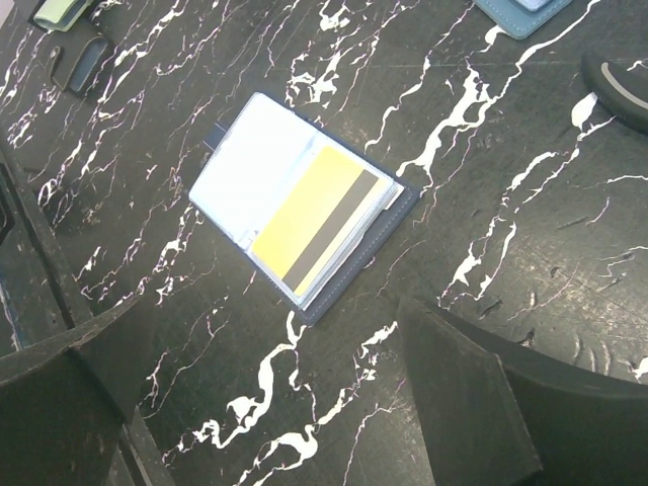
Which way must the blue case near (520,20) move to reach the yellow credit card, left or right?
left
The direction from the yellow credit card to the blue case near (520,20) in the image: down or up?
up
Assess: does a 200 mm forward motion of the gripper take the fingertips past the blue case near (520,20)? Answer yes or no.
Yes.
